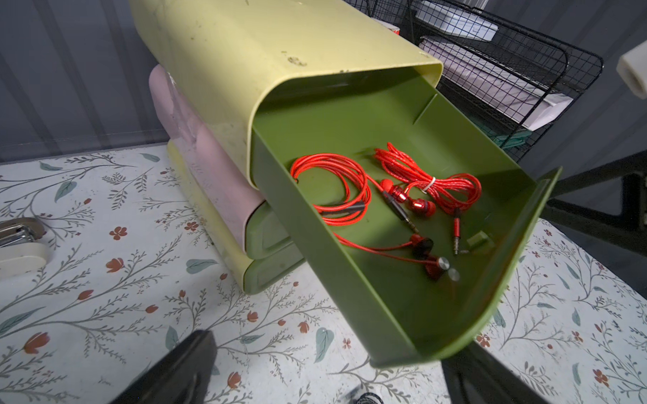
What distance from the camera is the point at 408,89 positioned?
240mm

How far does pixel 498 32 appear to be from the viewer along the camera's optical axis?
1.784ft

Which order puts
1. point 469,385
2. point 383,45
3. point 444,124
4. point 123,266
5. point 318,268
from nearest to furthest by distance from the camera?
1. point 469,385
2. point 318,268
3. point 383,45
4. point 444,124
5. point 123,266

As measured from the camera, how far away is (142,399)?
0.060m

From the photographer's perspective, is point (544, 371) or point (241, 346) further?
point (544, 371)

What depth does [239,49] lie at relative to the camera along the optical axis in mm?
121

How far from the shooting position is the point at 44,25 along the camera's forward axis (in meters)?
0.264

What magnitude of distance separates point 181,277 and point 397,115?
0.927 feet

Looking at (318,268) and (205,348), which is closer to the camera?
(205,348)

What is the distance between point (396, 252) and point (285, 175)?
0.313 feet

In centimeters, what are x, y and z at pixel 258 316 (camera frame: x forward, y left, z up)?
(25.2, 6.9, -11.4)

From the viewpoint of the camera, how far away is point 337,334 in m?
0.259

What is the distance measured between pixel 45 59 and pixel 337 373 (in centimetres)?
46.6

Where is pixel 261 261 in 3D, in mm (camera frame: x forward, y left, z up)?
(212, 55, -50)

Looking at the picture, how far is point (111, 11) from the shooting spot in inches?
11.15

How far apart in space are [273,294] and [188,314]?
0.085 meters

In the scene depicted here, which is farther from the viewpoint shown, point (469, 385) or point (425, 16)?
point (425, 16)

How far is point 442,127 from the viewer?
22.9cm

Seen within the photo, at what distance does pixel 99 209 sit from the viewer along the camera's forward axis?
28.5 centimetres

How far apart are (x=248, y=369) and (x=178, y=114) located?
0.732ft

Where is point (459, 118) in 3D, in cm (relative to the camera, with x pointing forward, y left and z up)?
(21.7, -12.4, 7.1)

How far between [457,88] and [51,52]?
1.994 ft

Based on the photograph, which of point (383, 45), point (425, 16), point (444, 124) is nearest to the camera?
point (383, 45)
